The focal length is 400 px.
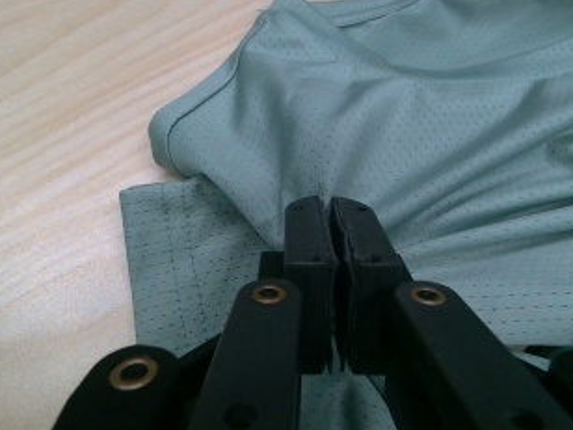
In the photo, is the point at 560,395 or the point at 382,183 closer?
the point at 560,395

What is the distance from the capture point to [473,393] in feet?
0.168

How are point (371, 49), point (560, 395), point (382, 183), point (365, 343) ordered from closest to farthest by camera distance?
point (560, 395)
point (365, 343)
point (382, 183)
point (371, 49)

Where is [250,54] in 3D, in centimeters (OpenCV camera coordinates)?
(-1.4, -6.2, 15.5)

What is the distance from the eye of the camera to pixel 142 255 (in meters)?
0.103

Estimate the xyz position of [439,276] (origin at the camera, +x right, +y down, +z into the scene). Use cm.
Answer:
(4.4, 1.8, 11.5)

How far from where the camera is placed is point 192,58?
159 mm

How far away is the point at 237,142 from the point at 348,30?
0.260 feet

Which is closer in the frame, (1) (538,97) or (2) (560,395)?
(2) (560,395)

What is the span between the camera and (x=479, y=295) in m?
0.109

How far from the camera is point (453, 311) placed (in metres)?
0.067

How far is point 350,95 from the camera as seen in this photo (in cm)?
14.8

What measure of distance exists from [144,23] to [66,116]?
0.054 m

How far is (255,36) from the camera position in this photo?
162mm

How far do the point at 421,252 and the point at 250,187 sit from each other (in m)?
0.054

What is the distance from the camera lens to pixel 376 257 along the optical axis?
81 mm

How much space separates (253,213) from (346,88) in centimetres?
6.9

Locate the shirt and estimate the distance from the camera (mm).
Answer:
(501, 129), 146 mm
